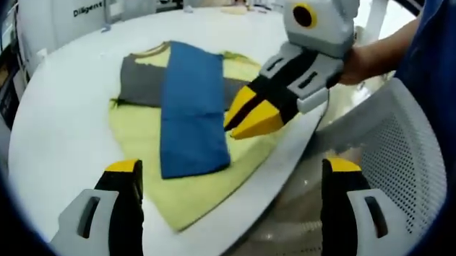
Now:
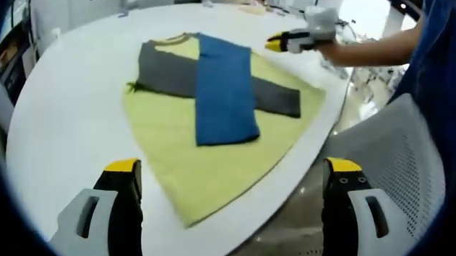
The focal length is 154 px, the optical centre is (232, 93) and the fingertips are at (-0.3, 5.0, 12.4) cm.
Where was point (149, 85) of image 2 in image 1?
[130, 99]
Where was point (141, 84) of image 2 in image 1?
[122, 99]
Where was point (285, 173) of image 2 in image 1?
[271, 172]
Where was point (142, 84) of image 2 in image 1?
[123, 99]
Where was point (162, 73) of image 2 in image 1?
[143, 86]
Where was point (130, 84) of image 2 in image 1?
[113, 100]
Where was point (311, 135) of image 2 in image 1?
[295, 132]
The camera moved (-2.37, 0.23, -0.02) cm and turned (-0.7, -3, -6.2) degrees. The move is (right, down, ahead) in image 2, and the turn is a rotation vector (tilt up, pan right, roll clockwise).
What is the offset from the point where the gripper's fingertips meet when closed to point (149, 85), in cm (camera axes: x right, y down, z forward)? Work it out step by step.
Same point in image 1: (130, 99)
Lens distortion: too large to triangulate
Estimated depth ~ 24.8 cm
Right of the camera ~ -15.0 cm
Down from the camera ~ -1.5 cm
From the fingertips = (right, down, depth) - fingertips = (-15.0, -1.5, 24.8) - (-0.3, 5.0, 12.4) = (-14.7, -6.5, 12.4) cm
Would the fingertips close on that exact spot? no
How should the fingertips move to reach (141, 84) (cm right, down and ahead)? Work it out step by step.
Same point in image 1: (122, 99)
Lens distortion: too large to triangulate
Estimated depth ~ 24.4 cm
Right of the camera ~ -16.5 cm
Down from the camera ~ -1.7 cm
From the fingertips = (right, down, depth) - fingertips = (-16.5, -1.7, 24.4) - (-0.3, 5.0, 12.4) = (-16.2, -6.7, 12.0) cm
Would the fingertips close on that exact spot? no
